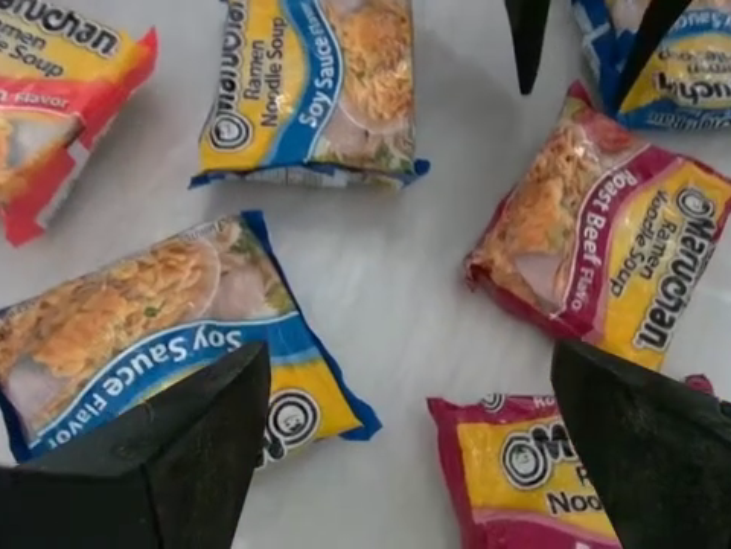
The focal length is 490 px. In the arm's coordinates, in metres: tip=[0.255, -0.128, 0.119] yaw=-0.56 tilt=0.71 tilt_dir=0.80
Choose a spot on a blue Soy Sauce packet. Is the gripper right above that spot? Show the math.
Blue Soy Sauce packet: at (165, 343)
Where the gripper would land: (349, 406)
Offset right in the picture ≈ -0.075 m
Offset up in the picture ≈ 0.023 m
Picture right, in the arm's axes = (cos(yaw), sin(yaw)) = (cos(-0.56), sin(-0.56)) = (0.847, -0.531)
Picture up, in the arm's axes = (-sin(yaw), cos(yaw)) = (0.531, 0.847)
Move = offset right × picture right + offset up × picture up = -0.075 × (0.847, -0.531) + 0.023 × (0.531, 0.847) = (-0.051, 0.059) m
Goal = tip + move = (0.255, -0.128) + (-0.051, 0.059) = (0.204, -0.069) m
Distance to move = √((-0.051)² + 0.059²) = 0.078 m
Lined up (within 0.02 m)? 0.078 ≥ 0.02, so no
